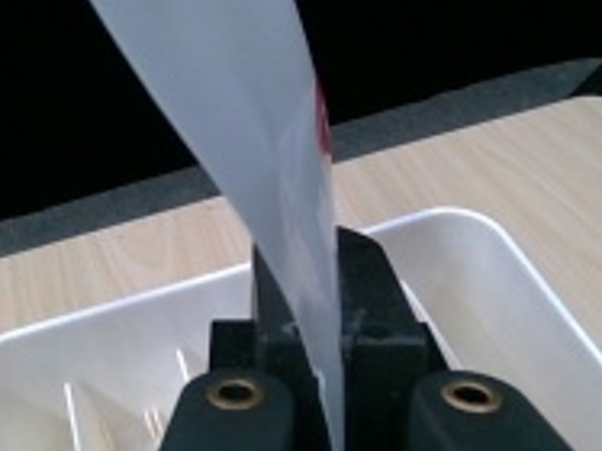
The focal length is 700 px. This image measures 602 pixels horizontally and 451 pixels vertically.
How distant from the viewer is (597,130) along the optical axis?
509 millimetres

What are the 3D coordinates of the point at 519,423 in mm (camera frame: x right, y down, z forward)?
(20, 19, 67)

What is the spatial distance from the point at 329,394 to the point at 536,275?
23.2 centimetres

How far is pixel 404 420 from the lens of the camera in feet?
0.248

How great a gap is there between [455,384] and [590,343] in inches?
8.45

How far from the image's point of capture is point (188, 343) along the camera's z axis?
311mm

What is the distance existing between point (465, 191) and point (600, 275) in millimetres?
97

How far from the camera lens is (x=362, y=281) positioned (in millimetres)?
93

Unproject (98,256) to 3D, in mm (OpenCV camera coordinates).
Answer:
(-129, 19, 435)

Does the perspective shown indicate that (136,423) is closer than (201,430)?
No

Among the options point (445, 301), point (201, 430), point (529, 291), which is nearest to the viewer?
point (201, 430)

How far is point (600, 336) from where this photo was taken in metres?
0.383

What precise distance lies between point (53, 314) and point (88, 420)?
0.120 m

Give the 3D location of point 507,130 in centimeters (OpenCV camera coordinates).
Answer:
(14.5, -6.8, 51.1)

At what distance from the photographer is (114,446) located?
332 mm

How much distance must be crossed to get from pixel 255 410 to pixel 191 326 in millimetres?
243

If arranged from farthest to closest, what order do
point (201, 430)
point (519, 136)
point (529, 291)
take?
1. point (519, 136)
2. point (529, 291)
3. point (201, 430)

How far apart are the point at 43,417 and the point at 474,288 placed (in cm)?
20.6

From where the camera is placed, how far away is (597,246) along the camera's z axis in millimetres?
429

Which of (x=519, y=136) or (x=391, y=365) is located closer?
(x=391, y=365)

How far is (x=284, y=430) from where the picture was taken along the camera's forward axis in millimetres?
66

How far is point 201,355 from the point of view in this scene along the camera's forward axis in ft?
1.047

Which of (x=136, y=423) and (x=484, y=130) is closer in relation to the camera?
(x=136, y=423)
